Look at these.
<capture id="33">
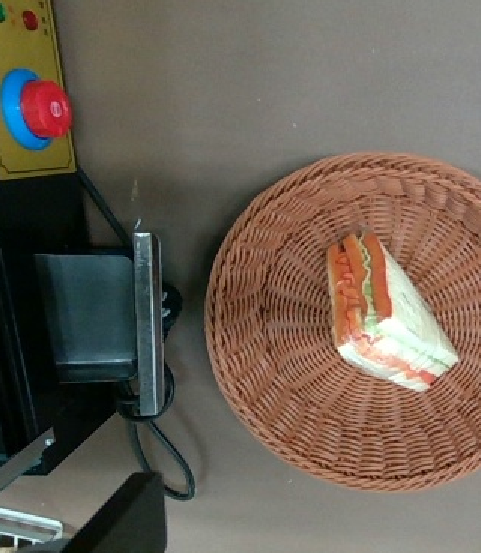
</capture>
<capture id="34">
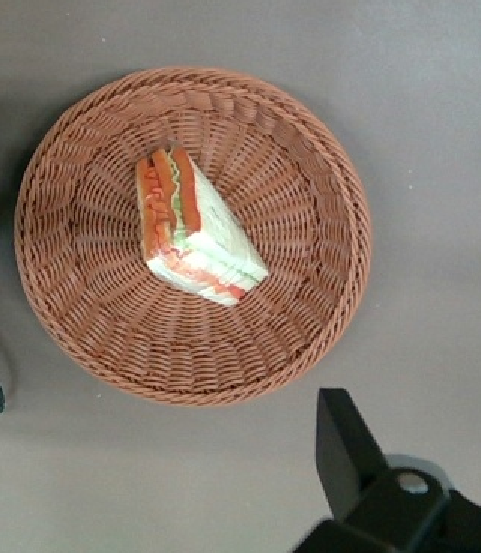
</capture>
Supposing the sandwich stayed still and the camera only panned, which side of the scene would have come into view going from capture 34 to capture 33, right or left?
left
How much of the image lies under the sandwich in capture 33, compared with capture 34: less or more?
less
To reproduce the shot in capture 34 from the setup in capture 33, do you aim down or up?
down
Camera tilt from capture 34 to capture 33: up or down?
up
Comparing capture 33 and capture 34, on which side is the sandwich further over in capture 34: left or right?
left
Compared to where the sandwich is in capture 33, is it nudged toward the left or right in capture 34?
left
